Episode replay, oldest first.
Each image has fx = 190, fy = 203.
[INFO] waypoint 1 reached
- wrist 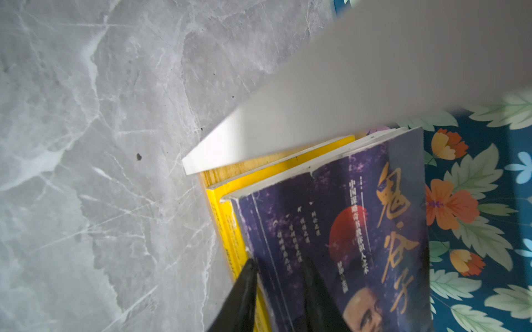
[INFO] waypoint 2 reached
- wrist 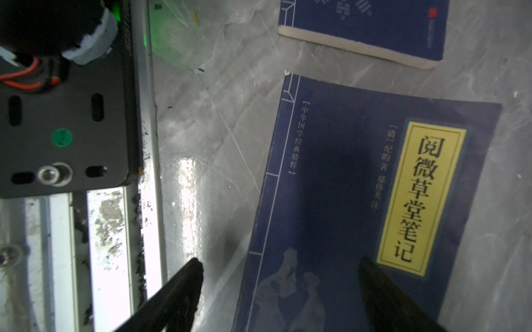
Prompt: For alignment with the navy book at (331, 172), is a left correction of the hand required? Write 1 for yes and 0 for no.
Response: 0

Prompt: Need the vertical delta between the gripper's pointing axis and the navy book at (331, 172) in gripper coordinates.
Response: 2.2 centimetres up in the tool frame.

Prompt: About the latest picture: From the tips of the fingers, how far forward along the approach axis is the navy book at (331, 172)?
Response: Looks like 5.1 centimetres.

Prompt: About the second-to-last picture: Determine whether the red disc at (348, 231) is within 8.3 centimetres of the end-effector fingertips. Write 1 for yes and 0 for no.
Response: 1

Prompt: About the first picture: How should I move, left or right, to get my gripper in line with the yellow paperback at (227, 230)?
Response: Going by the photo, left.

